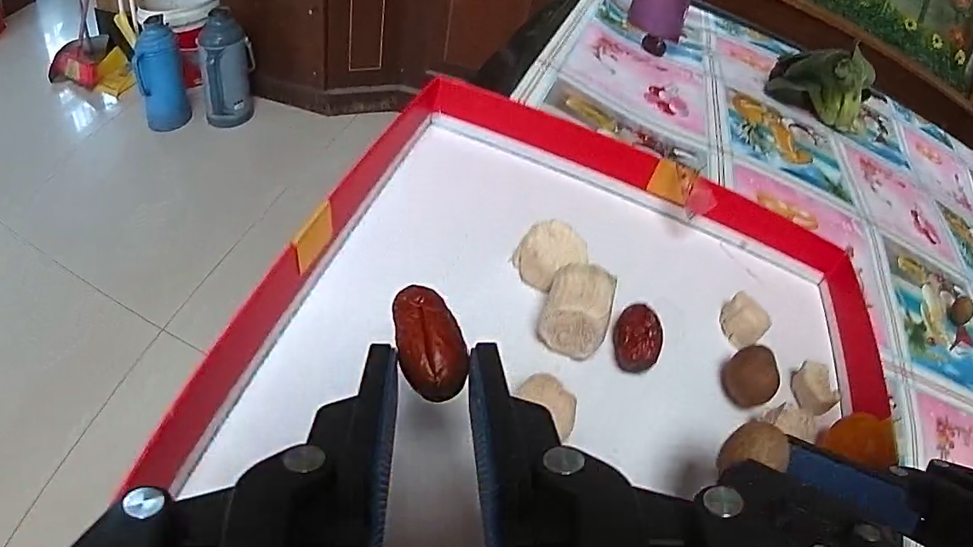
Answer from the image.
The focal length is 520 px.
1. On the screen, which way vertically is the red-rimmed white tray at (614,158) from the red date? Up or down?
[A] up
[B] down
A
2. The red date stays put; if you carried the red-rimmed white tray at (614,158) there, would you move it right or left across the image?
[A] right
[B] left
B
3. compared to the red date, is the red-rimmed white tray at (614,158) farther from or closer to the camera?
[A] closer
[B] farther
B
